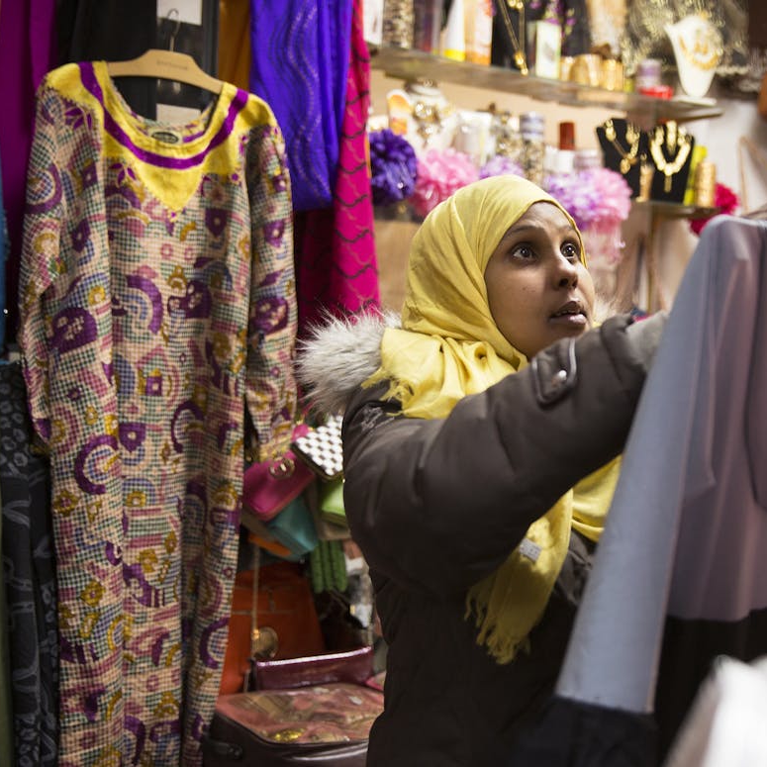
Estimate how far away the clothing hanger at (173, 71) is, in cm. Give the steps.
Edges: (106, 62), (225, 82)
Actual size ~ 26.8 cm
Apparent size = sqrt((225 - 106)**2 + (82 - 62)**2) = 121 px
Focal length ~ 1130 px
Distance from the camera = focal length * actual size / apparent size = 1130 * 26.8 / 121 = 250.3 cm
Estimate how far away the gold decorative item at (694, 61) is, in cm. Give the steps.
Edges: (684, 16), (705, 97)
Actual size ~ 27.8 cm
Apparent size = sqrt((705 - 684)**2 + (97 - 16)**2) = 84 px
Distance from the camera = focal length * actual size / apparent size = 1130 * 27.8 / 84 = 374.0 cm
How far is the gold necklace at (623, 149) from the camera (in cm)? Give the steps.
Edges: (622, 118), (622, 174)
Actual size ~ 17.7 cm
Apparent size = 174 - 118 = 56 px
Distance from the camera = focal length * actual size / apparent size = 1130 * 17.7 / 56 = 357.2 cm
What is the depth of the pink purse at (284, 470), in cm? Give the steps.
Edges: (306, 426), (245, 512)
Actual size ~ 24.6 cm
Apparent size = sqrt((306 - 245)**2 + (512 - 426)**2) = 105 px
Distance from the camera = focal length * actual size / apparent size = 1130 * 24.6 / 105 = 264.7 cm
